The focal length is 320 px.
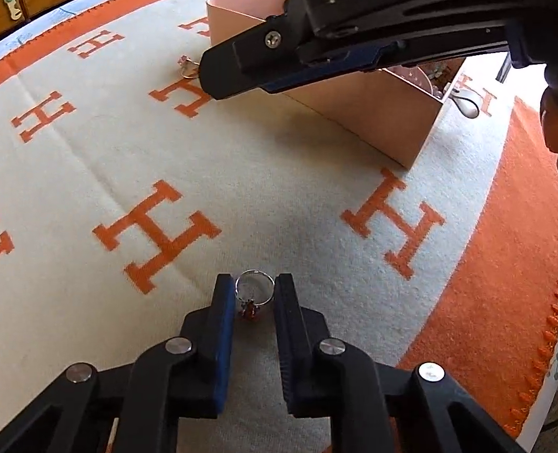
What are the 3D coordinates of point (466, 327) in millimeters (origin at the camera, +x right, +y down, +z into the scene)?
(88, 48, 128)

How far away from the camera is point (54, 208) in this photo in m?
0.142

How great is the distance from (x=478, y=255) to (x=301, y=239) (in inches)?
3.80

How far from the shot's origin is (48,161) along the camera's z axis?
0.519ft

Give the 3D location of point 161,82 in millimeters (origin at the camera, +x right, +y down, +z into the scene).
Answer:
(-81, -101, 200)

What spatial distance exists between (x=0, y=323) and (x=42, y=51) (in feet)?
0.939

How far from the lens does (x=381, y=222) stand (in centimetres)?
15.4

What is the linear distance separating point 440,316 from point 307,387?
0.289 feet

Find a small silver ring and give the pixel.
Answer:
[253, 292]

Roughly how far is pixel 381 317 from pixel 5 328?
0.568 ft

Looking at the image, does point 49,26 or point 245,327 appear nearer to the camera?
point 245,327

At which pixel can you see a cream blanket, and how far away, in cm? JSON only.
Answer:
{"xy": [51, 184], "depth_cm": 15.0}

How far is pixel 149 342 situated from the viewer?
116mm

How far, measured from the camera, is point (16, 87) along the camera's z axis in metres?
0.199

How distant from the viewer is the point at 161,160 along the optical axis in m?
0.164

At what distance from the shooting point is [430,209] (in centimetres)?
16.0

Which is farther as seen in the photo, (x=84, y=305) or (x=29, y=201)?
(x=29, y=201)

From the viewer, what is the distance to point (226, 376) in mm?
78

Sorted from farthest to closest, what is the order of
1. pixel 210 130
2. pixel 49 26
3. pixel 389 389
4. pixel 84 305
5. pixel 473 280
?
pixel 49 26 > pixel 210 130 > pixel 473 280 > pixel 84 305 > pixel 389 389
